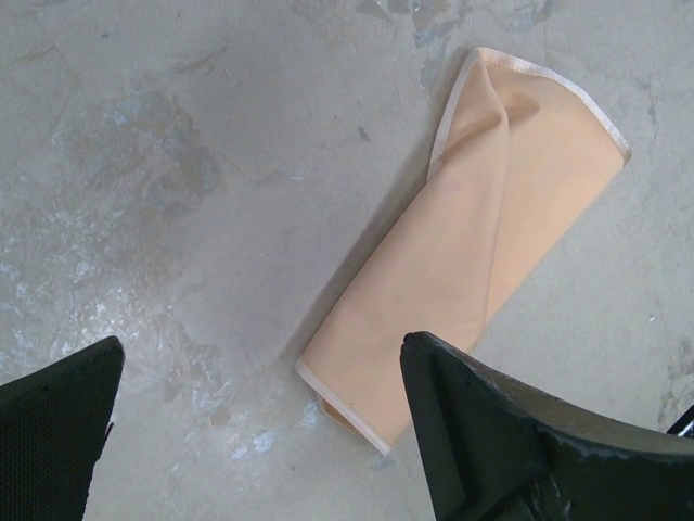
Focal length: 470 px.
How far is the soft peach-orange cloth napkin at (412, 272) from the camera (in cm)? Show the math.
True size ≈ 25.2 cm
Opposite edges: (316, 389), (570, 81)
Size in pixels = sqrt((570 - 316)^2 + (389 - 81)^2) = 399 px
Distance = focal length * true size / size in pixels = 470 * 25.2 / 399 = 29.7 cm
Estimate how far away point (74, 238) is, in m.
0.275
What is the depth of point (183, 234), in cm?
28.9
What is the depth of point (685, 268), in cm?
38.1
